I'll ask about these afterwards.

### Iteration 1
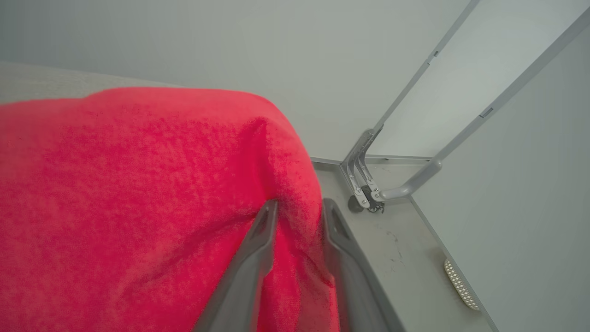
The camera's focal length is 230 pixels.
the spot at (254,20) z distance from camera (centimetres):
47

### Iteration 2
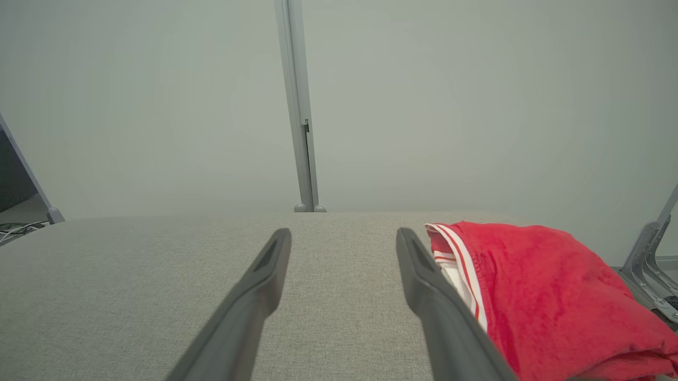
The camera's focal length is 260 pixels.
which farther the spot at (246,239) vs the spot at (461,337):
spot at (246,239)
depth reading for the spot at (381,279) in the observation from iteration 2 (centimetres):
33
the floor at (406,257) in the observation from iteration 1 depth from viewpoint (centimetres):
76
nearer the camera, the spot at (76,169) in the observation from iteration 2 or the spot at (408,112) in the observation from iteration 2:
spot at (408,112) in the observation from iteration 2
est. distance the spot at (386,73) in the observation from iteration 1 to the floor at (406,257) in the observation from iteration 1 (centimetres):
59
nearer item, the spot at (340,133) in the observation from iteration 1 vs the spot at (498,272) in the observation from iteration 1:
spot at (498,272) in the observation from iteration 1
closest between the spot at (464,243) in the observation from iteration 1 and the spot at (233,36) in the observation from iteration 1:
spot at (233,36) in the observation from iteration 1
